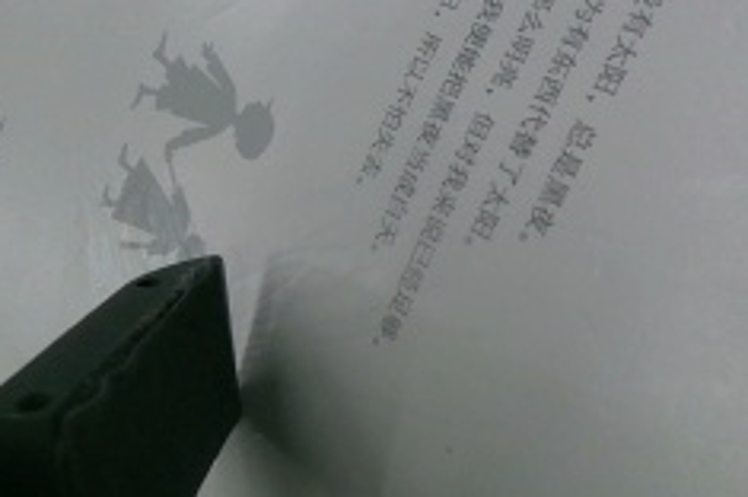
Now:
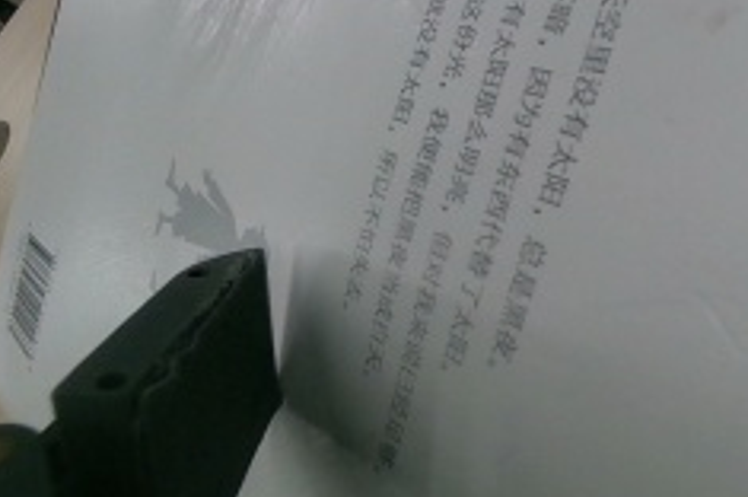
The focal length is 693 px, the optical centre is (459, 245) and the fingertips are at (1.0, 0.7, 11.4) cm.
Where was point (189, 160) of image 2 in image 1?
[187, 34]
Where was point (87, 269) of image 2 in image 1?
[37, 148]
